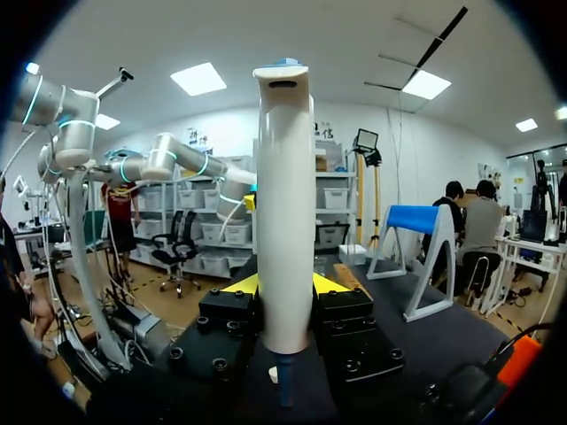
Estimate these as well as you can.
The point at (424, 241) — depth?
Roughly 1.48 meters.
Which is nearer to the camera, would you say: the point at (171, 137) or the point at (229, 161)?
The point at (171, 137).
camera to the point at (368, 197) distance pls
Roughly 2.50 meters.
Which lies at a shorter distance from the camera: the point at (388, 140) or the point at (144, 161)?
The point at (144, 161).
